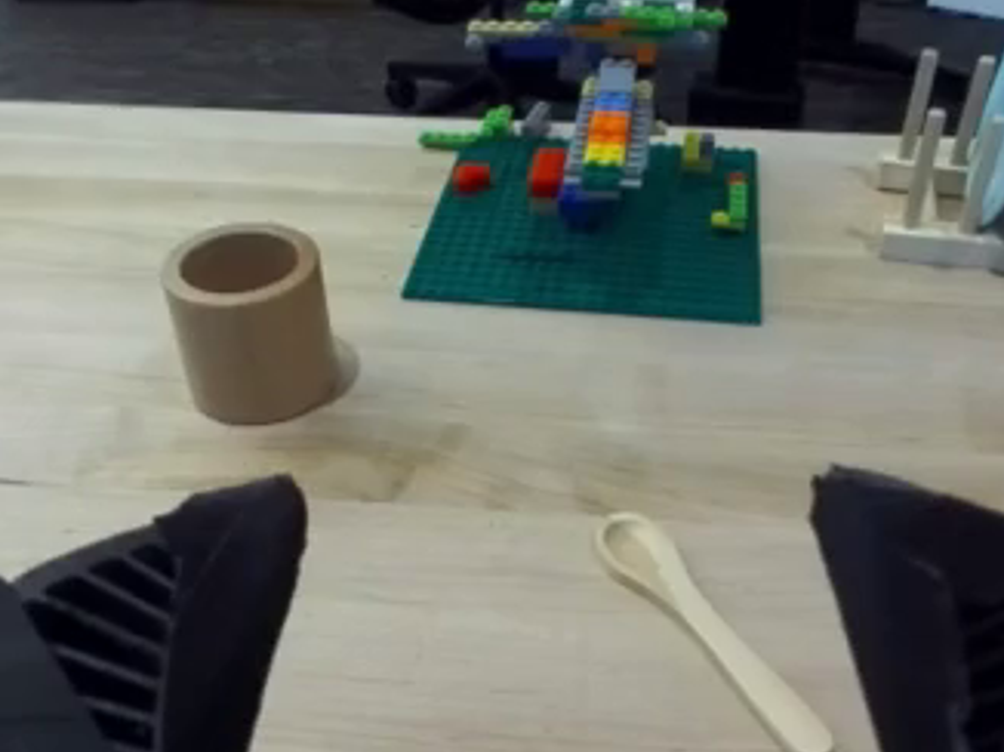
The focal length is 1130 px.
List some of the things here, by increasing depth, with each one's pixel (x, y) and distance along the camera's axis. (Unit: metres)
brown tape roll: [247, 303], 0.405 m
green lego baseplate: [651, 254], 0.533 m
colorful lego model: [734, 217], 0.546 m

